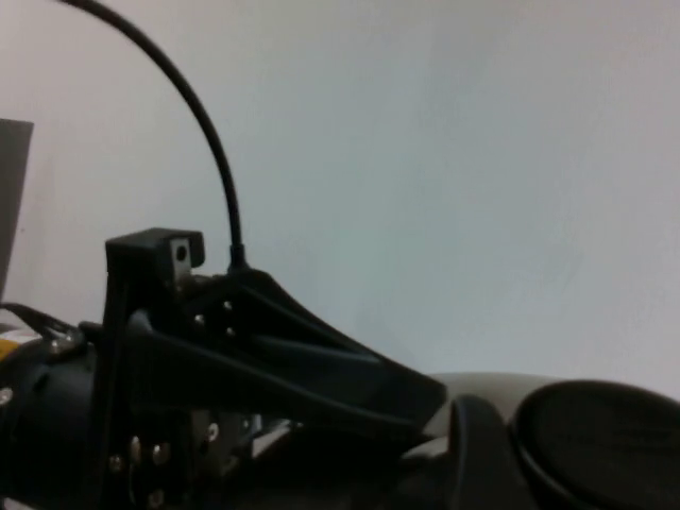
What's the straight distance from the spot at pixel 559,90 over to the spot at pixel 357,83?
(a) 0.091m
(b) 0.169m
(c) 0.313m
(b)
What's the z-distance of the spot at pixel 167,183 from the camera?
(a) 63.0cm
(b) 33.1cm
(a)
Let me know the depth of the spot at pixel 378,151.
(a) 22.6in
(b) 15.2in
(a)
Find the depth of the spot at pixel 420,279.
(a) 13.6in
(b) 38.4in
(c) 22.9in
(c)
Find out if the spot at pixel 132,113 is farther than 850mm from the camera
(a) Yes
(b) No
(b)
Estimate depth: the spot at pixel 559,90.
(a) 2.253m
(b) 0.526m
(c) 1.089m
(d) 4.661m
(b)
